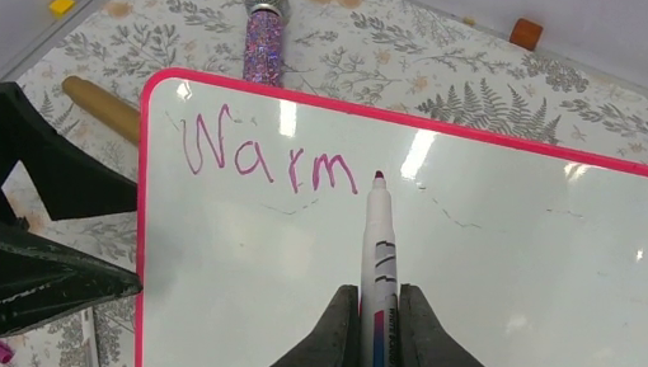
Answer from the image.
- Tell me the distance between the camera and point x=550, y=321. I need it in millimeters. Format: JSON
- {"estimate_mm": 301}
- Along the viewing direction, how far away is point x=264, y=354 in millimeters? Format: JSON
- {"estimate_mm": 379}
- Work out how far point x=550, y=321 is from point x=287, y=229. I need it in millimeters. Format: JSON
- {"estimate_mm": 169}
- how far apart point x=313, y=226 and point x=264, y=354
I need it in millimeters. Format: JSON
- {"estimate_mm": 105}
- Between point x=426, y=109 and point x=426, y=245, which is at greater depth? Format: JSON
- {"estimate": "point x=426, y=109"}
- How far is point x=313, y=226 from me, looking through this camera in millimeters? Format: JSON
- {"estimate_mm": 343}
- How far into the scene is point x=283, y=139, counting from the camera in millimeters? Format: JSON
- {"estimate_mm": 333}
- From point x=283, y=139, how far is point x=426, y=109 in millimeters? Format: JSON
- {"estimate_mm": 312}
